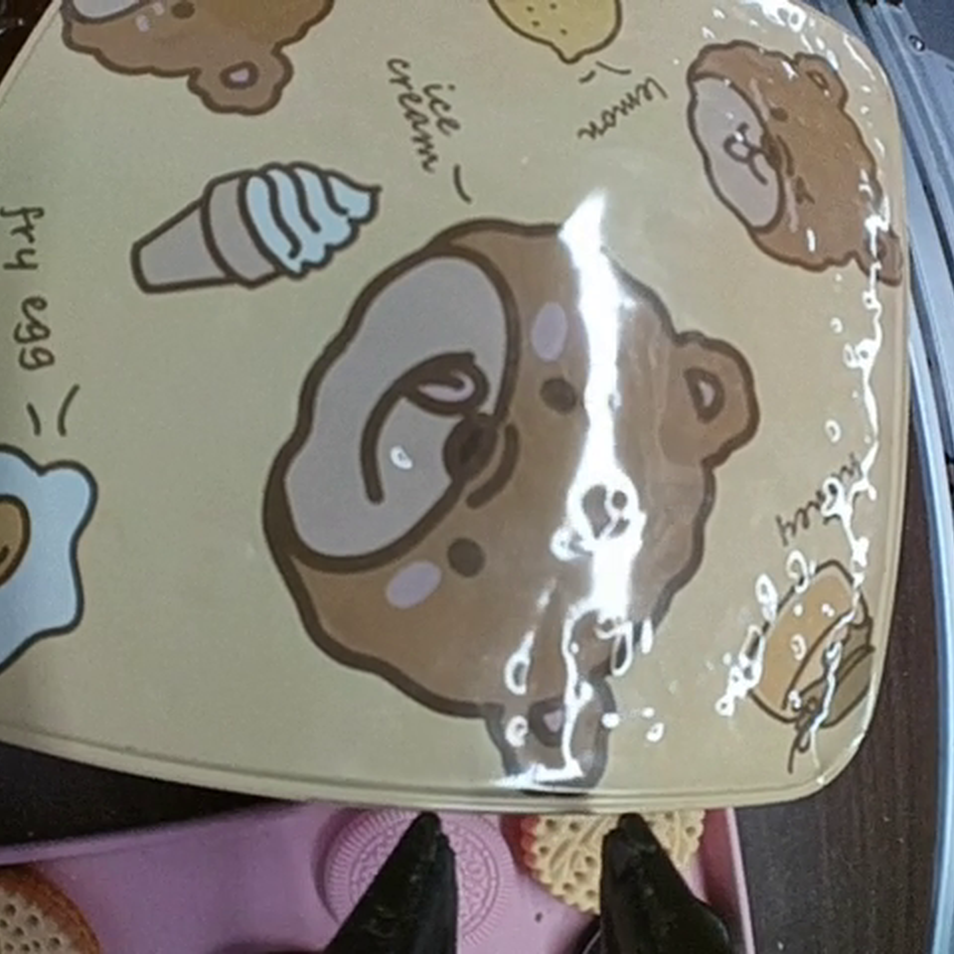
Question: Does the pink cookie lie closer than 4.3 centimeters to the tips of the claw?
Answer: No

